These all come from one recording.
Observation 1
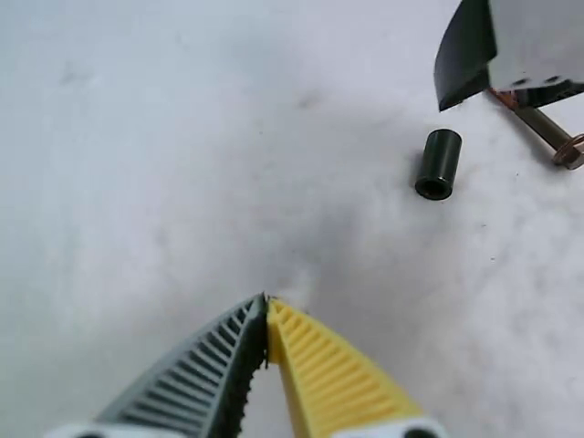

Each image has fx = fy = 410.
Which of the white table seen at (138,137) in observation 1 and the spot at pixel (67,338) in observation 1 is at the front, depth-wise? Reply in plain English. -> The spot at pixel (67,338) in observation 1 is the nearer one.
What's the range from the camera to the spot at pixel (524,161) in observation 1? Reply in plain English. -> I'd say 0.223 meters.
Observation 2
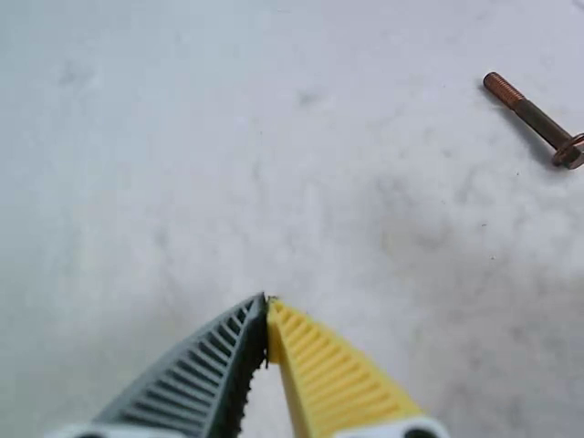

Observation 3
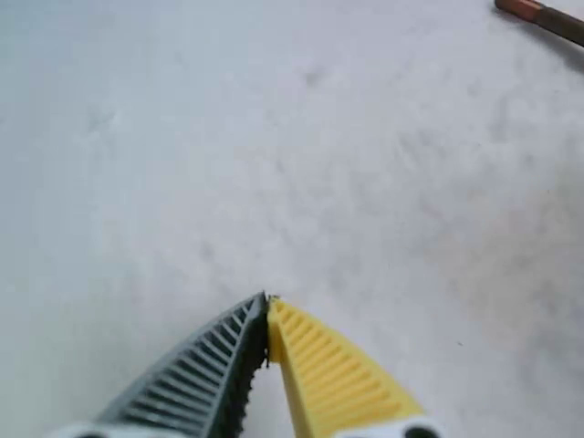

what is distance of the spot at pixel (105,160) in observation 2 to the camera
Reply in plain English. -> Its depth is about 0.227 meters.
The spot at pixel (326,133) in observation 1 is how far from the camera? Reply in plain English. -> Estimated at 0.235 meters.
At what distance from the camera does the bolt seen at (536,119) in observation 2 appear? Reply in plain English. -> 0.229 meters.
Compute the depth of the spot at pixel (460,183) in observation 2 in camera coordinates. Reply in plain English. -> Estimated at 0.216 meters.
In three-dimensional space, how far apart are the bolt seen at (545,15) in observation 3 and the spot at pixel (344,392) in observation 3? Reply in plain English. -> ~0.224 meters
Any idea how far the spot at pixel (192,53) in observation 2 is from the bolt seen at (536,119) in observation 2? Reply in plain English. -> The distance is about 0.213 meters.
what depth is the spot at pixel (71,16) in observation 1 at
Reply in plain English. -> The spot at pixel (71,16) in observation 1 sits about 0.300 meters away.
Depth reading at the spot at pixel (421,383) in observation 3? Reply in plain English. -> I'd say 0.156 meters.
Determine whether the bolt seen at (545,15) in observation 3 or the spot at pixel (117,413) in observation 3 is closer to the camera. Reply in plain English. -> The spot at pixel (117,413) in observation 3, I think.
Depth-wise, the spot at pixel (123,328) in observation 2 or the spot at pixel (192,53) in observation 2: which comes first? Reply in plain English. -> Going with the spot at pixel (123,328) in observation 2.
